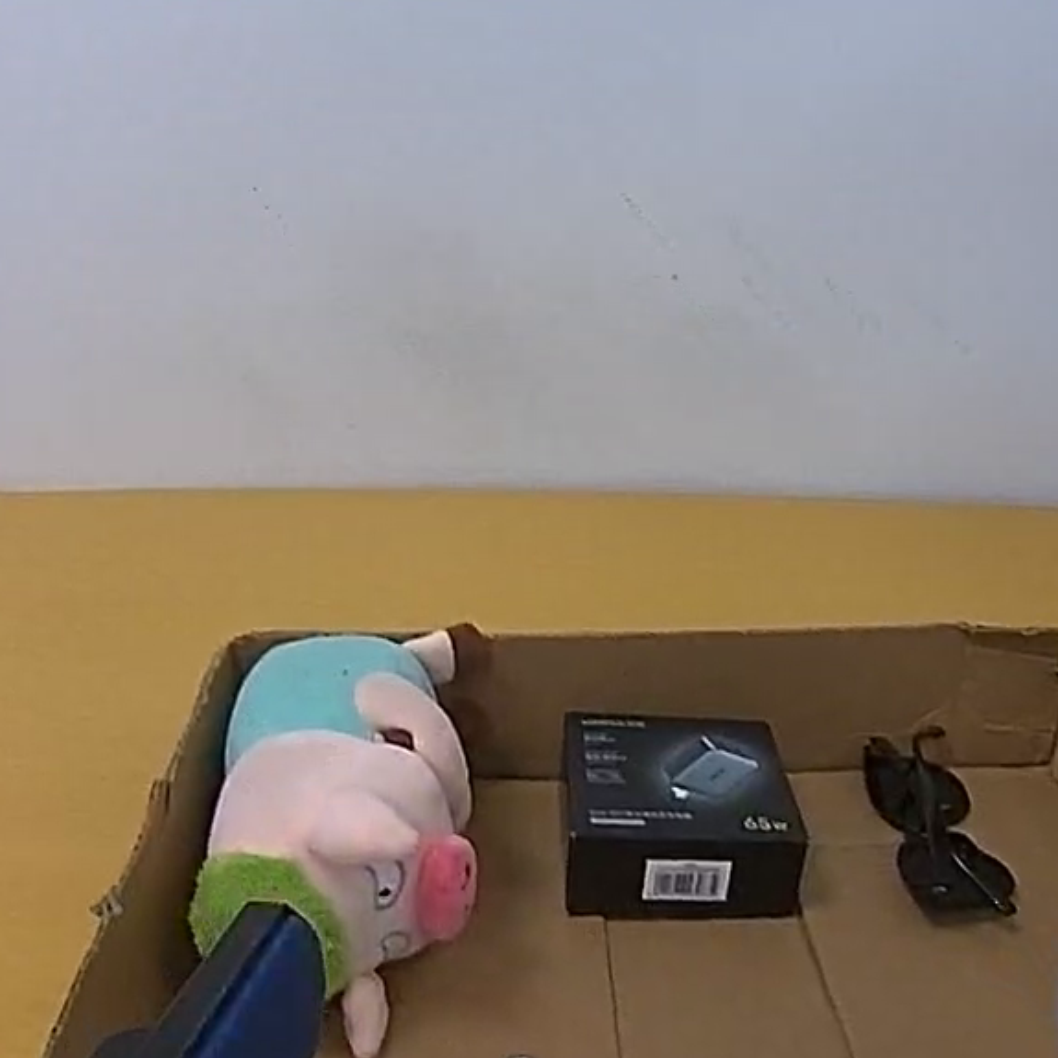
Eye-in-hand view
1. With columns numbered from the right edge, is the column shift that would bring the pink pig plush to the centre positive or negative?
negative
2. In a list sorted by decreasing x-coordinate, would an object exactly at the image centre come after or before the pink pig plush?
before
